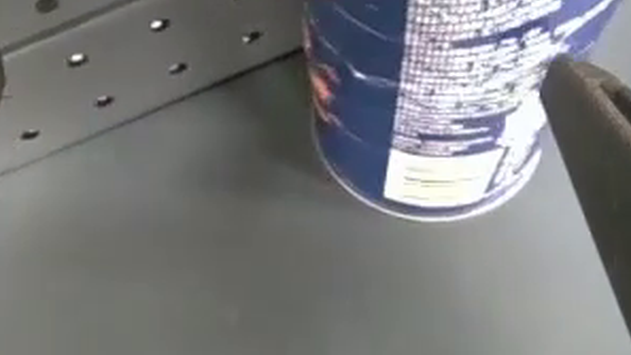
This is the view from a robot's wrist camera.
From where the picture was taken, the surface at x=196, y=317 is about 19.3 centimeters away.
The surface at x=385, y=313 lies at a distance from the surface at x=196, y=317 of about 5.1 centimeters.
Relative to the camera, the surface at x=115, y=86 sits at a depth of 19.9 centimeters.
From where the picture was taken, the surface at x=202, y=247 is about 20.0 centimeters away.
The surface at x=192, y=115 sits 21.7 centimeters from the camera.
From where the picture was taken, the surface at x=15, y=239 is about 20.1 centimeters away.
